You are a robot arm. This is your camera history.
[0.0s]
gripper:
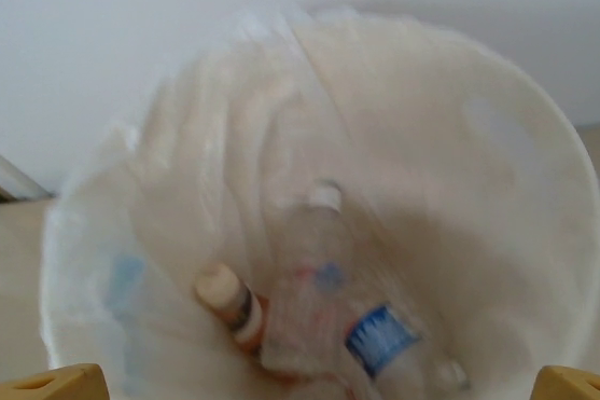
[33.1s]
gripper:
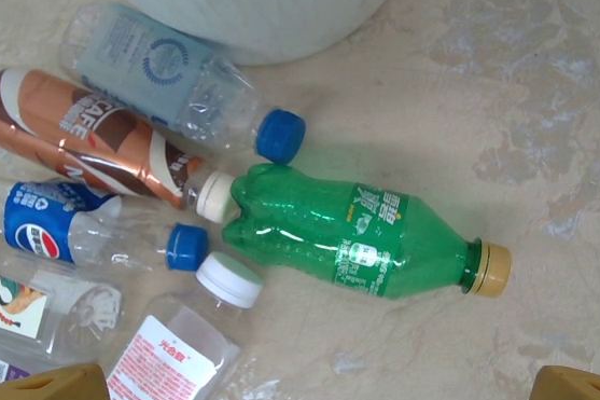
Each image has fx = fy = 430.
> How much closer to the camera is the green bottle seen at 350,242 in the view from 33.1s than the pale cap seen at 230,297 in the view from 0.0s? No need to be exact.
0.12 metres
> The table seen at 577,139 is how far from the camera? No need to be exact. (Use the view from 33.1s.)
0.27 metres
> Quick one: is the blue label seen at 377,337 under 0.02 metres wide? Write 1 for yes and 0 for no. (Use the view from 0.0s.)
0
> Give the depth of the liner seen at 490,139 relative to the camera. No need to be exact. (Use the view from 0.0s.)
0.25 metres
